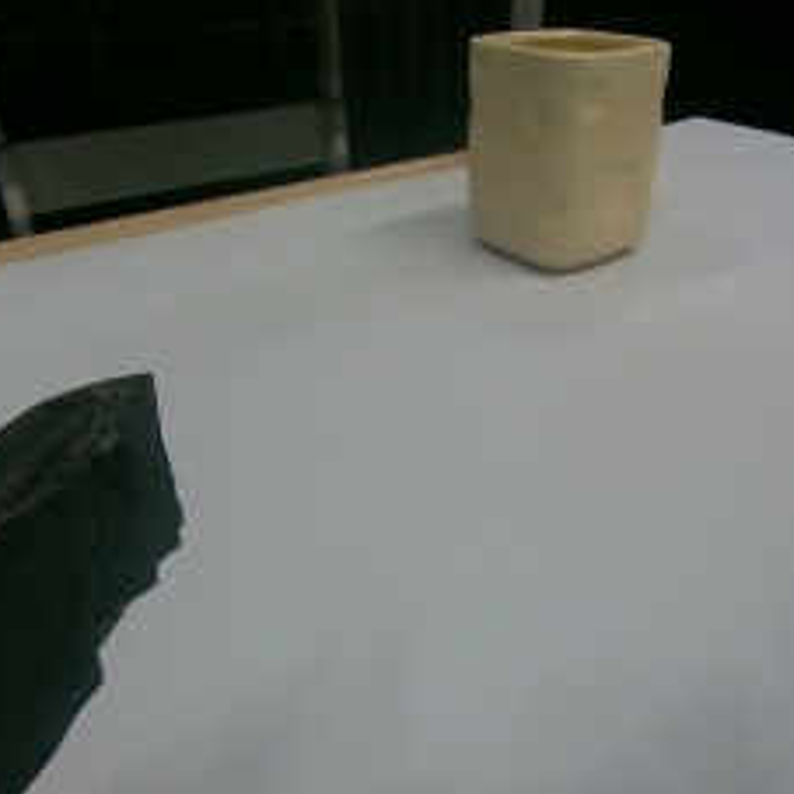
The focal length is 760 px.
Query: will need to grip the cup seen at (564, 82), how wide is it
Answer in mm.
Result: Approximately 97mm.
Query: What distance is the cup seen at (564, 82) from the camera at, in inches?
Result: Approximately 13.8in.
